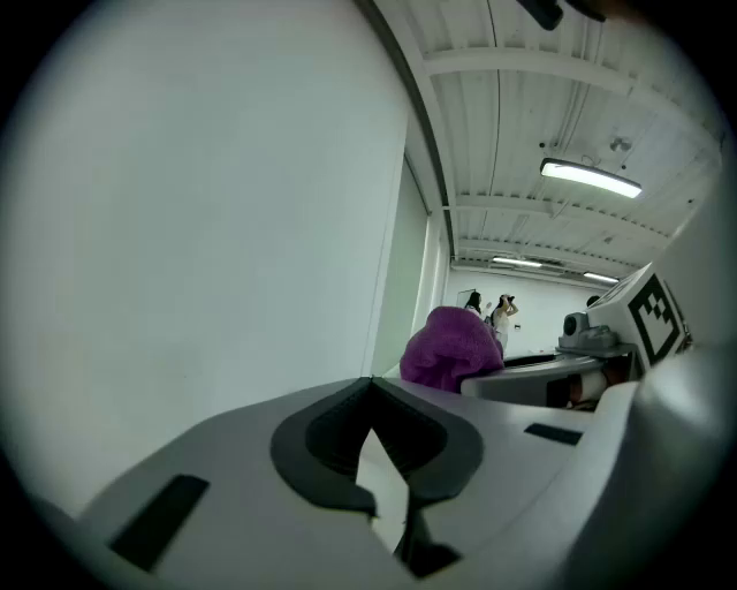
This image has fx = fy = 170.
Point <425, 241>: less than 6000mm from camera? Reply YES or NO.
YES
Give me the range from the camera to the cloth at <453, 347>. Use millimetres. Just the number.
109
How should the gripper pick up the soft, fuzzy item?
Pinch a raised fold of it gently between the jaws and lift slowly.
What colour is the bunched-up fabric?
Purple
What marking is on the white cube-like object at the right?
A black-and-white square fiducial marker
